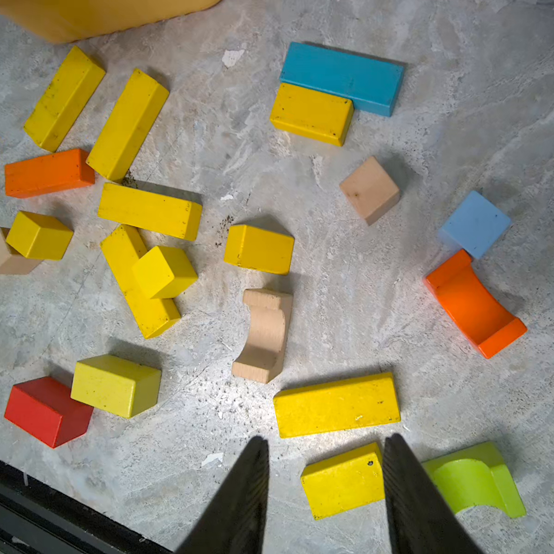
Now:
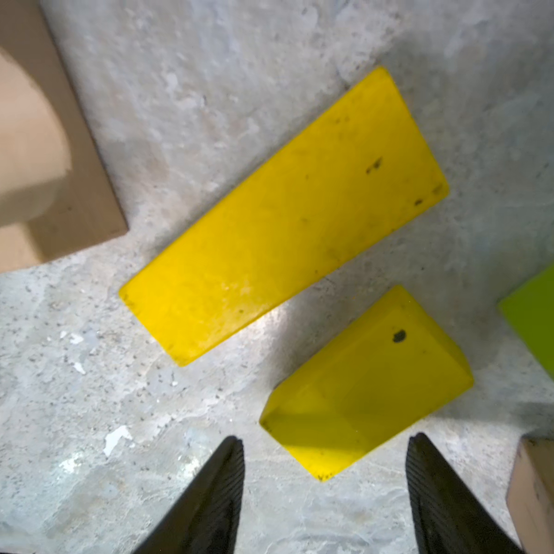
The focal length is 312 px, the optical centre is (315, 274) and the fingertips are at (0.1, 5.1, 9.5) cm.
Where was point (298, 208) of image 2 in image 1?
[352, 402]
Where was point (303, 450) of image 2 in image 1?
[313, 499]
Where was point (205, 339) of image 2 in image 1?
[297, 431]
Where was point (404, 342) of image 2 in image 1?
[371, 466]
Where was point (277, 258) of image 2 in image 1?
[338, 415]
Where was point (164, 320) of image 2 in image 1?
[285, 416]
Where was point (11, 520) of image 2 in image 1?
[109, 483]
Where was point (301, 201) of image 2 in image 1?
[354, 400]
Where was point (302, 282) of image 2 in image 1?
[344, 427]
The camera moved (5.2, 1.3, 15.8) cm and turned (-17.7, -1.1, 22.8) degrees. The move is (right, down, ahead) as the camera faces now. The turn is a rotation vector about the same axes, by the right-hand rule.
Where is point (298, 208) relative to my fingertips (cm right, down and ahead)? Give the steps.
Same point in image 1: (352, 402)
Lens distortion: small, but non-square pixels can throw off triangulation
Depth: about 7.7 cm
Right of the camera = (x - centre x) * depth / focal length = (298 - 315) * 7.7 / 312 = -0.4 cm
Down from the camera = (y - centre y) * depth / focal length = (208 - 274) * 7.7 / 312 = -1.6 cm
From the fingertips = (right, down, depth) - fingertips = (-0.4, -1.6, 7.7) - (0.1, 5.1, 9.5) = (-0.5, -6.7, -1.8) cm
Is that point where the fingertips would close? no
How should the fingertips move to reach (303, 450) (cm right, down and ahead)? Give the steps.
Same point in image 1: (313, 499)
Lens distortion: small, but non-square pixels can throw off triangulation
Depth: about 10.0 cm
Right of the camera: about -0.4 cm
Down from the camera: about 5.2 cm
From the fingertips = (right, down, depth) - fingertips = (-0.4, 5.2, 10.0) - (0.1, 5.1, 9.5) = (-0.5, 0.1, 0.5) cm
Is that point where the fingertips would close? yes
